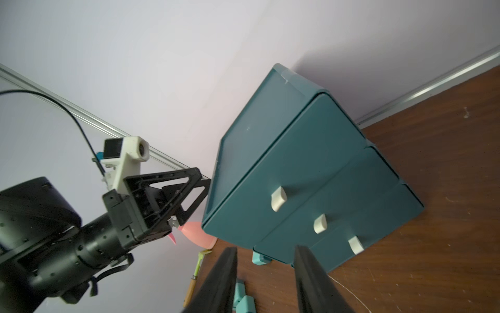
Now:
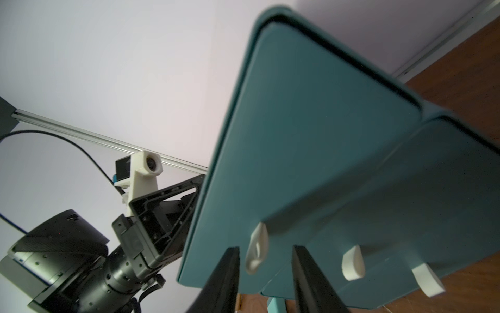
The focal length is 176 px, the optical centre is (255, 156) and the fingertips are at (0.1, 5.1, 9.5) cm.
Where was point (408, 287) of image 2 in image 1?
[348, 253]
